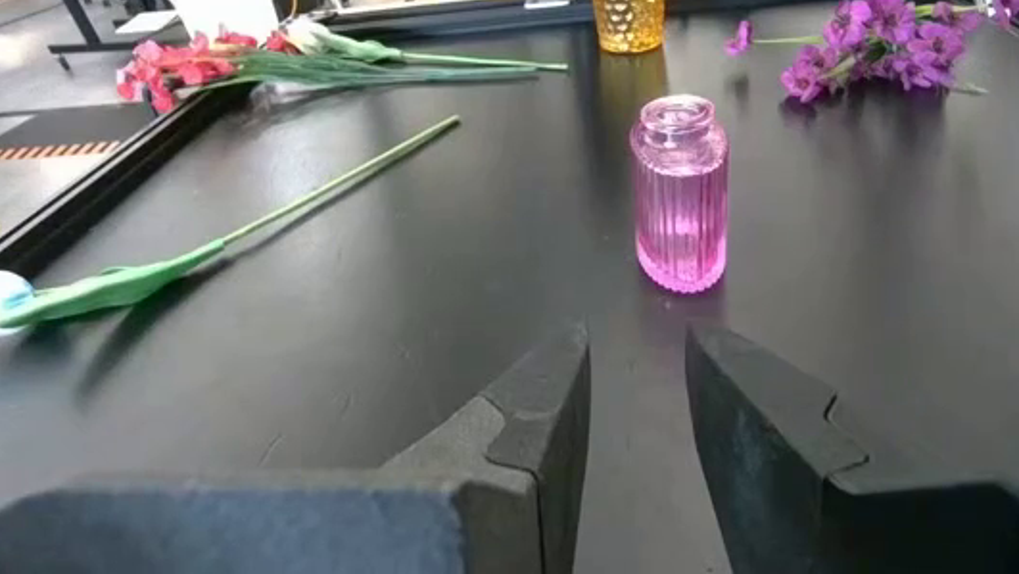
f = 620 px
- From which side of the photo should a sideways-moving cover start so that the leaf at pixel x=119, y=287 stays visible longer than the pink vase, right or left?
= right
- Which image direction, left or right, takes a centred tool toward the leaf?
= left
